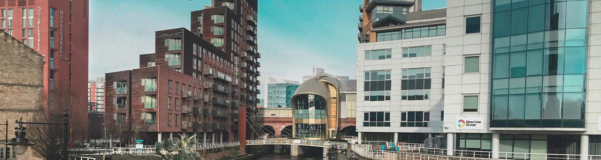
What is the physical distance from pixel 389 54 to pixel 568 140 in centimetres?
2542

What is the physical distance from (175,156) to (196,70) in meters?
56.8

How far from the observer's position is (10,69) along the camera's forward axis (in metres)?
36.2

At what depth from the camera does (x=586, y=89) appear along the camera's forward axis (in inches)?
1090

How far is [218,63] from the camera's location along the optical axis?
76750mm

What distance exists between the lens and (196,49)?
6775 cm

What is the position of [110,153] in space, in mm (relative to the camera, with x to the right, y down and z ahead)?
(-20219, 7753, 47750)

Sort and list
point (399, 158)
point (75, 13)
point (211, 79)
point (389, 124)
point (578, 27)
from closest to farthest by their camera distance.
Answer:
point (578, 27)
point (399, 158)
point (389, 124)
point (75, 13)
point (211, 79)

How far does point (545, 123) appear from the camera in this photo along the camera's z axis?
28.0m

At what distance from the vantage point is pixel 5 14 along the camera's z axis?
189ft

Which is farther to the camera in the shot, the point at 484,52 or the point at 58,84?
the point at 58,84

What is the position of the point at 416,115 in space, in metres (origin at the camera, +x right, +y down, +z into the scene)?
(13.11, 3.95, 50.72)

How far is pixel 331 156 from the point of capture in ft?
153

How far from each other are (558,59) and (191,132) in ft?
166

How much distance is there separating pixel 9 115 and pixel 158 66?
21.9 m

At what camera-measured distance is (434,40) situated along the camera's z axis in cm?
4966

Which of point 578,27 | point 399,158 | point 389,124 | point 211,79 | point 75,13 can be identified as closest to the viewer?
point 578,27

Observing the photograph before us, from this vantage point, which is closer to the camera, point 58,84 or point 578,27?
point 578,27

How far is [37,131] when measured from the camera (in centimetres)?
3366

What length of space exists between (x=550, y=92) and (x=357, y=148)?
1813 centimetres

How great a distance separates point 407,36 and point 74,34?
44.6m

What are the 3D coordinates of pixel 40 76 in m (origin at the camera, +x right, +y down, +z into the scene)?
(-21.84, -0.30, 37.72)
